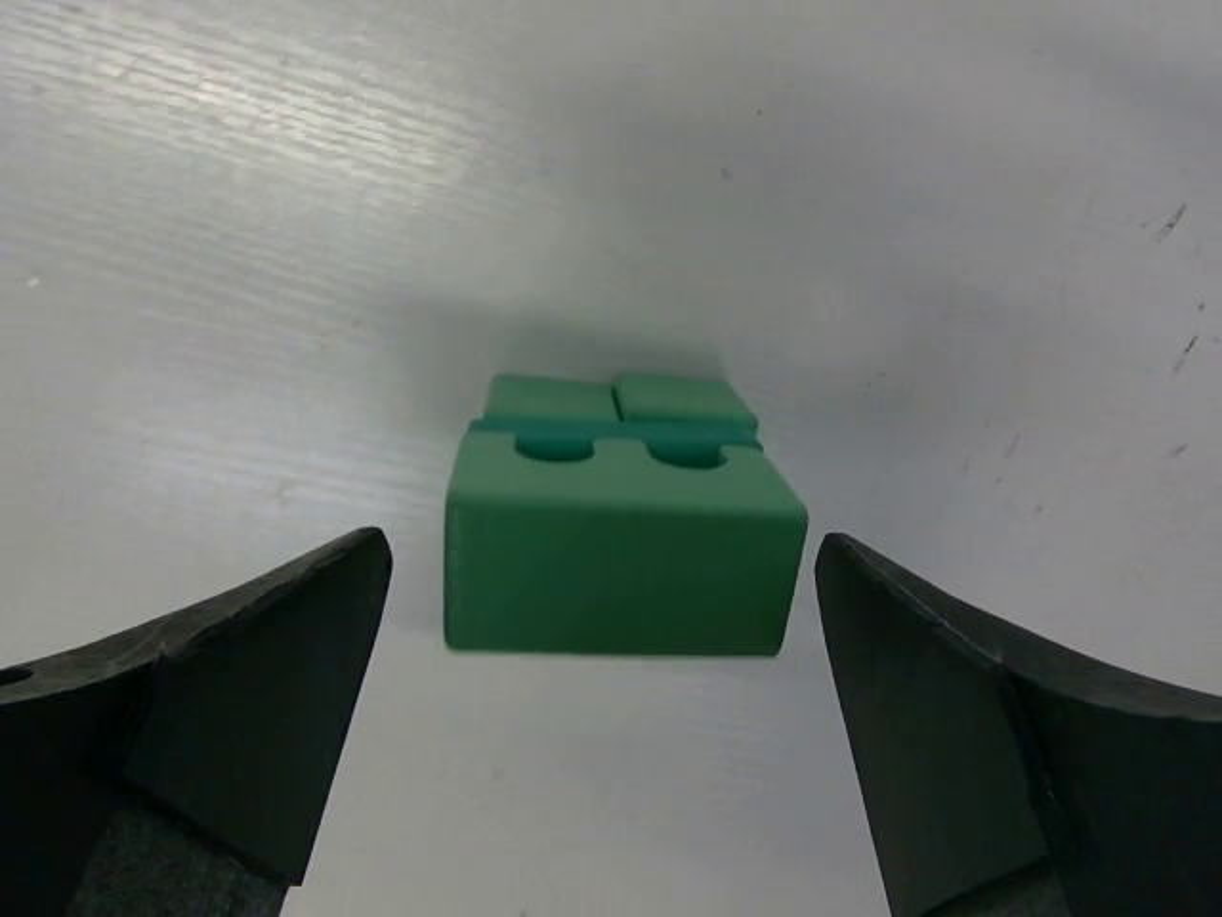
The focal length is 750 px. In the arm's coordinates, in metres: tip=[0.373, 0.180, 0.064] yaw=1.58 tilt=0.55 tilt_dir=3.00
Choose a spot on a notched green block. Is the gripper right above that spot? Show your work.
Notched green block: at (587, 545)
Where the gripper would land: (598, 549)
Error right in the image ≈ -0.003 m
Error up in the image ≈ 0.014 m
Image right, in the arm's axes = (cos(yaw), sin(yaw)) = (cos(1.58), sin(1.58)) = (-0.009, 1.000)
Image up, in the arm's axes = (-sin(yaw), cos(yaw)) = (-1.000, -0.009)
Move = error right · image right + error up · image up = -0.003 · (-0.009, 1.000) + 0.014 · (-1.000, -0.009) = (-0.014, -0.003) m
New position = tip + move = (0.373, 0.180) + (-0.014, -0.003) = (0.359, 0.177) m
Distance to move = √((-0.014)² + (-0.003)²) = 0.014 m
Lined up (within 0.02 m)? 0.014 < 0.02, so yes
